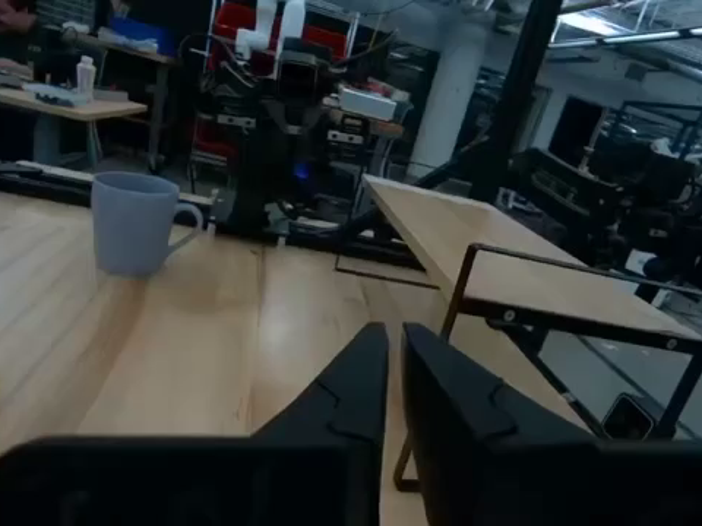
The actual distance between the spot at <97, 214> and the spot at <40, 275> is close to 3.3 in.
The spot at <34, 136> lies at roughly 79.3 in from the camera.
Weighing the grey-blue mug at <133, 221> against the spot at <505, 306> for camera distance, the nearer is the spot at <505, 306>.
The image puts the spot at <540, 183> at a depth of 40.0 in.
